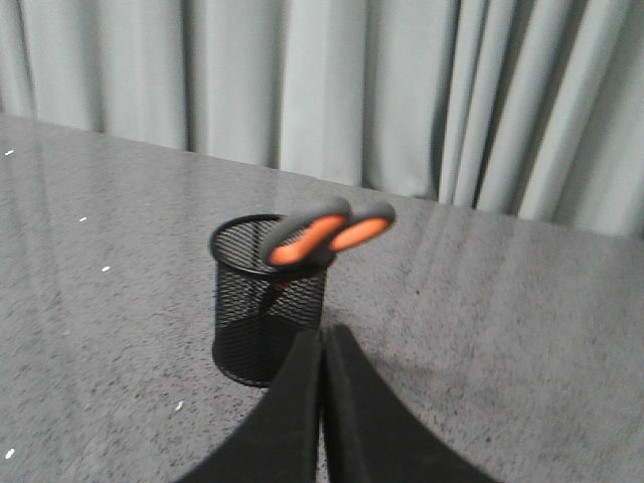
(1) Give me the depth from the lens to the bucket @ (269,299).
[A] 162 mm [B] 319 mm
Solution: B
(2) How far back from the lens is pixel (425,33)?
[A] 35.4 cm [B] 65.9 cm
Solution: B
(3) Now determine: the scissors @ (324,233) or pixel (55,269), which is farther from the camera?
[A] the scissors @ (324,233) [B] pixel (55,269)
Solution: B
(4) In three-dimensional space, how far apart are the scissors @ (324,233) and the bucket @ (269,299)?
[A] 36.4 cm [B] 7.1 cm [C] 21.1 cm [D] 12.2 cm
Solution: B
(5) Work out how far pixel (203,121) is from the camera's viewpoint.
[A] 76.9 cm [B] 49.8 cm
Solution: A
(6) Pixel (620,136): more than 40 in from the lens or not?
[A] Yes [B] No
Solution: B
